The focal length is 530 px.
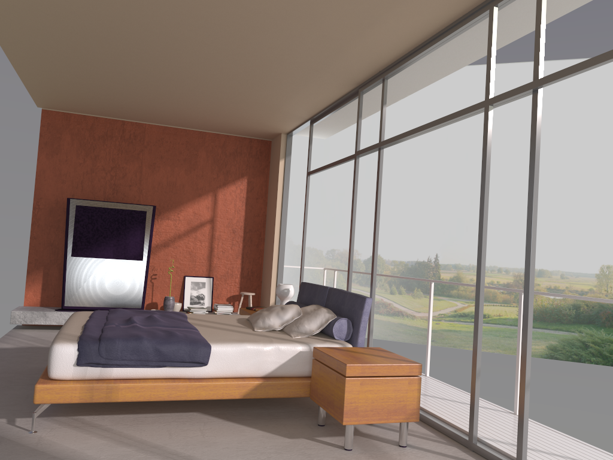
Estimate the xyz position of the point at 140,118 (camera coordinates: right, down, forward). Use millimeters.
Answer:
(-2504, -1680, 8031)

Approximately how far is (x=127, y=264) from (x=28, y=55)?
3.15 meters

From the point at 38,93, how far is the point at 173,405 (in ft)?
16.1

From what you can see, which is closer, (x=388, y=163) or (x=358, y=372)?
(x=358, y=372)

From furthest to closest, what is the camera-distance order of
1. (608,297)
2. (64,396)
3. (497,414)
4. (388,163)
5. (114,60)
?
1. (388,163)
2. (608,297)
3. (114,60)
4. (497,414)
5. (64,396)

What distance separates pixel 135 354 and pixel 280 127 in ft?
16.6

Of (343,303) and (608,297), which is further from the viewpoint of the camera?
(608,297)

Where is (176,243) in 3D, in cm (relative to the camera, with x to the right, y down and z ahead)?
(-205, 21, 834)

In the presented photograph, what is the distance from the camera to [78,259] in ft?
24.5

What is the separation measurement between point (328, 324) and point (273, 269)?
385 cm

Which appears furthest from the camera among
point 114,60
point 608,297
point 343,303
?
point 608,297

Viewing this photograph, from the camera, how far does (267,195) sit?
8.86m

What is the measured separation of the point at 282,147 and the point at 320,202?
58.1 feet

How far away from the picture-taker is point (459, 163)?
23.9m

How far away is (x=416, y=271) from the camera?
79.4ft

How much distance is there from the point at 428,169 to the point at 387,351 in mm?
21234

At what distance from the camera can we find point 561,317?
22019 millimetres

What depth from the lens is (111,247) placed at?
762 centimetres

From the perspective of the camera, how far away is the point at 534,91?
3353mm

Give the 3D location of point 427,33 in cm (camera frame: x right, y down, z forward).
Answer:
(101, -164, 442)

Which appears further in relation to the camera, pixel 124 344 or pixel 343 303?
pixel 343 303

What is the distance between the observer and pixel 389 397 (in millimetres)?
3512

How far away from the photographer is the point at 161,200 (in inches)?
326
